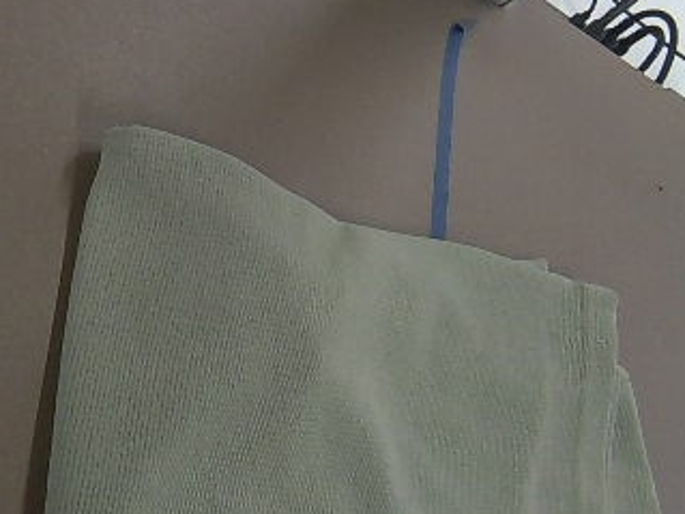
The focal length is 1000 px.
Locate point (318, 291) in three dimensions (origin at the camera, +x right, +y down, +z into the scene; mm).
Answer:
(-10, 15, 433)

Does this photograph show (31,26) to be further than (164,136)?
No

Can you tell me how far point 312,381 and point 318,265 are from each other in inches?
2.03

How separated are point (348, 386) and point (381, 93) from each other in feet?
0.493

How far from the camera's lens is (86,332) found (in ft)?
1.156

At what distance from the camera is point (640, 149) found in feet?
2.109

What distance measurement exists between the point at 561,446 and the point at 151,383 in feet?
0.769

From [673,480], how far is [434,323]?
0.616ft

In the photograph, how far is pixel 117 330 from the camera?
14.24 inches

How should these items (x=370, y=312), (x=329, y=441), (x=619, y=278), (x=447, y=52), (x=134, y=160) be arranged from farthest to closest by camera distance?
1. (x=619, y=278)
2. (x=447, y=52)
3. (x=370, y=312)
4. (x=329, y=441)
5. (x=134, y=160)

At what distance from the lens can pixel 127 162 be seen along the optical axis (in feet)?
1.250

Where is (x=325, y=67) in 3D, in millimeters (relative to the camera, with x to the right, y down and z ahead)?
(-8, -90, 473)

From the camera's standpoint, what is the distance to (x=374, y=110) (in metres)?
0.488

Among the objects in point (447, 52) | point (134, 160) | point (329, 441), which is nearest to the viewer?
point (134, 160)

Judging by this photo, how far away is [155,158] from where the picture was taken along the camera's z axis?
39.0 cm

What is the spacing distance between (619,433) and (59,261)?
326 millimetres

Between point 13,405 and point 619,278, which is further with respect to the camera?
point 619,278

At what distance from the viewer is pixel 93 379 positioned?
35.0 centimetres

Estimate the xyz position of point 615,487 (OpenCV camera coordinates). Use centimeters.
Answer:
(13.7, 11.7, 53.4)

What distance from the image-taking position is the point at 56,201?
359 mm

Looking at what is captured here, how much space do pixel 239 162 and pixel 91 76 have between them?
0.241 ft

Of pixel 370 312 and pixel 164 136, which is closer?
pixel 164 136

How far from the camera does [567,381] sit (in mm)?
531
